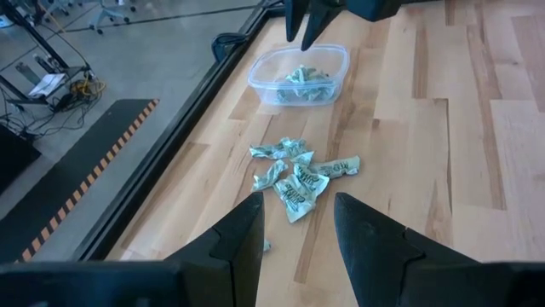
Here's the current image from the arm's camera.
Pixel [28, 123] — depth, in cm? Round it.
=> Looking through the camera, pixel [28, 123] is about 238 cm away.
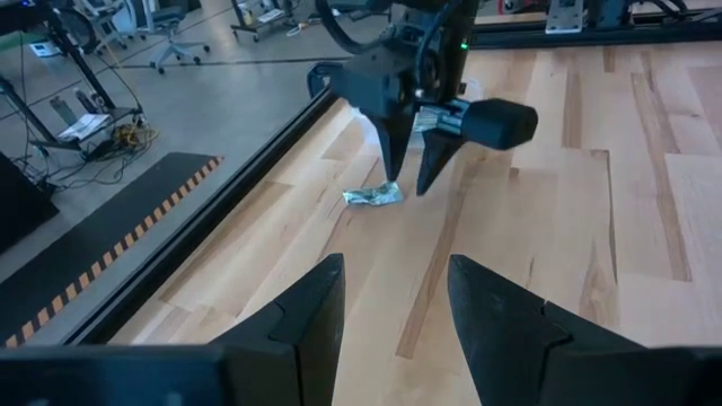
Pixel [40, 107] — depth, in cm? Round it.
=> Looking through the camera, pixel [40, 107] is about 287 cm away.
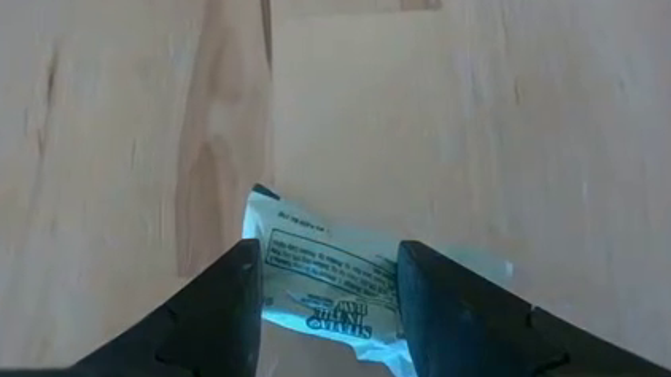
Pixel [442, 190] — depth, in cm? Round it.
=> Looking through the camera, pixel [442, 190] is about 12 cm away.
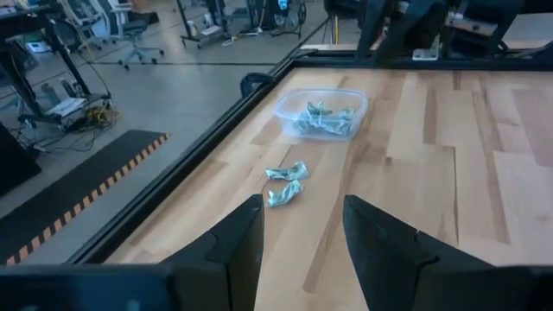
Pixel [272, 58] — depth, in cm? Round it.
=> Looking through the camera, pixel [272, 58] is about 338 cm away.
